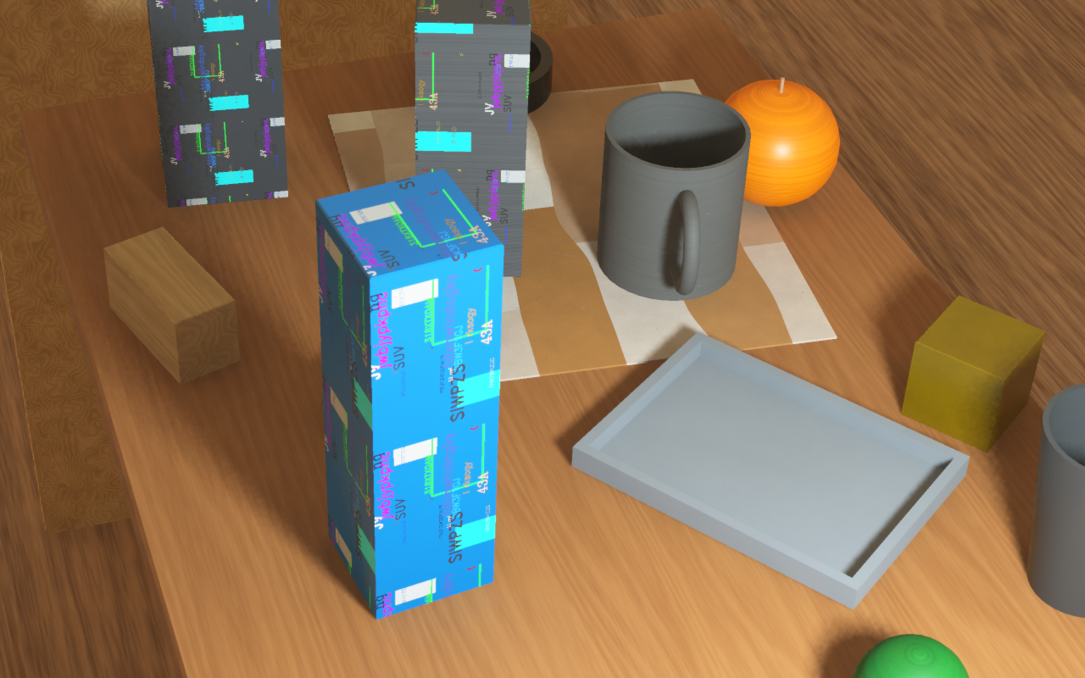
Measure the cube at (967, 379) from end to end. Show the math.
True size ≈ 7.5 cm
Endpoints: (946, 433), (996, 311)
Size in the image = √((996 − 946)² + (433 − 311)²) = 132 px
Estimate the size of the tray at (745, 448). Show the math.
True size ≈ 17.8 cm
Endpoints: (633, 391), (914, 534)
Size in the image = √((914 − 633)² + (534 − 391)²) = 315 px
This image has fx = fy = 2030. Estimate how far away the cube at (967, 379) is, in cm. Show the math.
Depth = focal length × true size / size in the image = 2030 × 7.5 / 132 = 115.3 cm
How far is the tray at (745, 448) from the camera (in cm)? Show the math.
Depth = focal length × true size / size in the image = 2030 × 17.8 / 315 = 114.7 cm
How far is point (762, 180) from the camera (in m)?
1.274
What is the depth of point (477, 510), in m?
1.008
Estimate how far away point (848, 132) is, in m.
2.661
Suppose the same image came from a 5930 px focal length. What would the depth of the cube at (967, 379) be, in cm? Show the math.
Depth = focal length × true size / size in the image = 5930 × 7.5 / 132 = 336.9 cm
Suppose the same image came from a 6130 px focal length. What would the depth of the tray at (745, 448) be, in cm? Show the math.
Depth = focal length × true size / size in the image = 6130 × 17.8 / 315 = 346.4 cm
